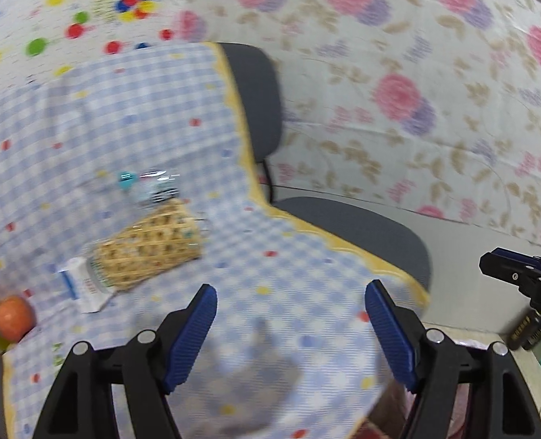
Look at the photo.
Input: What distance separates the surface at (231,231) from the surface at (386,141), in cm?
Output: 40.1
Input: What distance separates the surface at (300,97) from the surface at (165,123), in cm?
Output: 34.2
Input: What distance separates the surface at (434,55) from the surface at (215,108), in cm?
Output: 47.7
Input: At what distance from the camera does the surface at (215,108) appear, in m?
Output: 0.415
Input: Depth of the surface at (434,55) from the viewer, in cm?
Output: 36.0
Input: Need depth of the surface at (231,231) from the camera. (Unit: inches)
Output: 16.8
